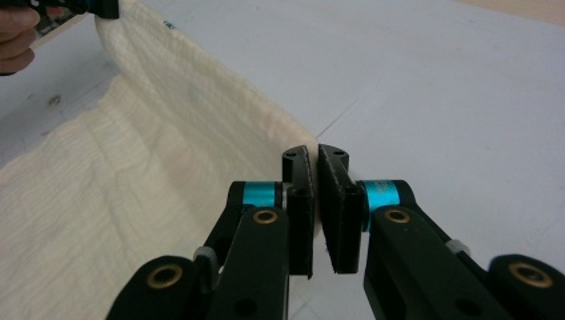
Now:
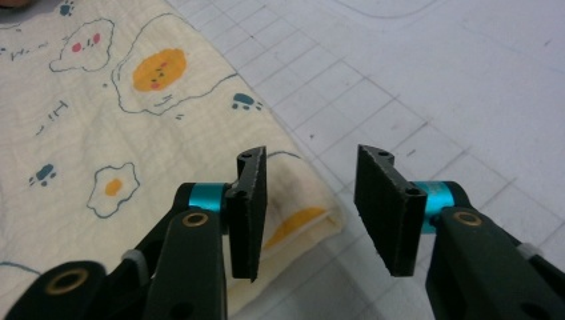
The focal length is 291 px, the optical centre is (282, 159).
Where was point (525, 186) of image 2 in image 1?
out of view
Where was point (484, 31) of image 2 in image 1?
hidden
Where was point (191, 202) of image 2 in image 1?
on the gripper
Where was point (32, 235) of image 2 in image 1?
out of view
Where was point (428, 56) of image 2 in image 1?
hidden
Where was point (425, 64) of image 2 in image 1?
hidden
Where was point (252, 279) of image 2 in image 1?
on the gripper
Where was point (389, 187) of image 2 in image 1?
on the gripper
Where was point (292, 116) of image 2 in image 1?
hidden
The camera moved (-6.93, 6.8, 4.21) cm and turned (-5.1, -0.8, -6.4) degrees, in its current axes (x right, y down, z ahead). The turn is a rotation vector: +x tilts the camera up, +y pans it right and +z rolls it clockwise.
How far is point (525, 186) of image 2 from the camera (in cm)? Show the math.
In image 1: out of view, so can't triangulate
Estimated depth ≈ 10.8 cm
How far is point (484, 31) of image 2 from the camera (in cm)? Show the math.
In image 1: hidden, so can't triangulate
Estimated depth ≈ 14.7 cm
